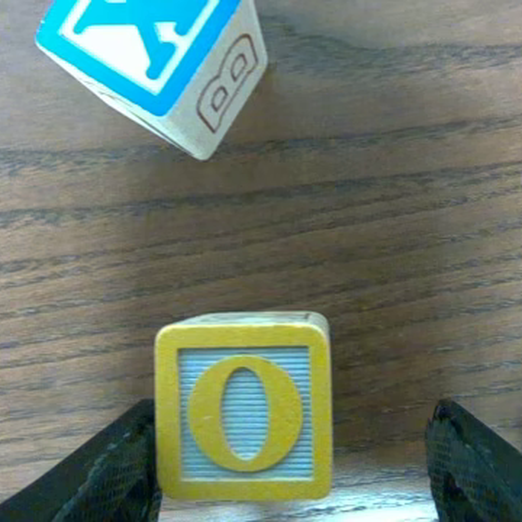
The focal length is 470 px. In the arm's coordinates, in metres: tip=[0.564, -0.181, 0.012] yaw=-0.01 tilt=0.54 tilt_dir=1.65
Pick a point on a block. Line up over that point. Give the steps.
Block: at (245, 427)
Going straight down, the gripper lands at: (288, 428)
Gap right in the image ≈ -0.006 m
Gap up in the image ≈ 0.005 m
Image right, in the arm's axes = (cos(yaw), sin(yaw)) = (cos(-0.01), sin(-0.01)) = (1.000, -0.010)
Image up, in the arm's axes = (-sin(yaw), cos(yaw)) = (0.010, 1.000)
Move = gap right × image right + gap up × image up = -0.006 × (1.000, -0.010) + 0.005 × (0.010, 1.000) = (-0.006, 0.005) m
Goal = tip + move = (0.564, -0.181) + (-0.006, 0.005) = (0.558, -0.176) m
Distance to move = √((-0.006)² + 0.005²) = 0.008 m
Lined up to begin with (within 0.02 m)? 0.008 < 0.02, so yes
